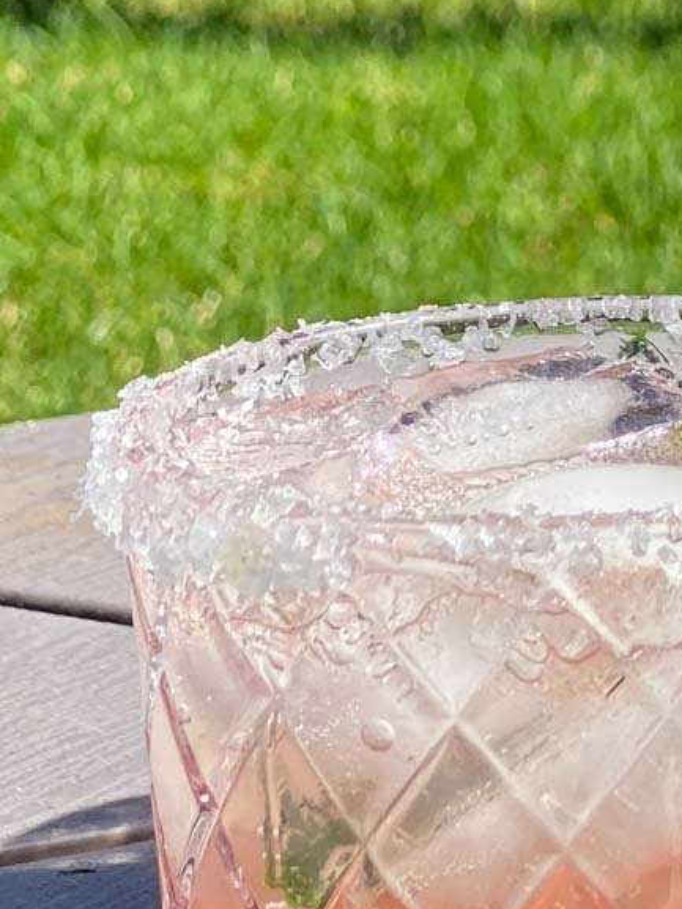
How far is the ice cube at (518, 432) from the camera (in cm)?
57.9
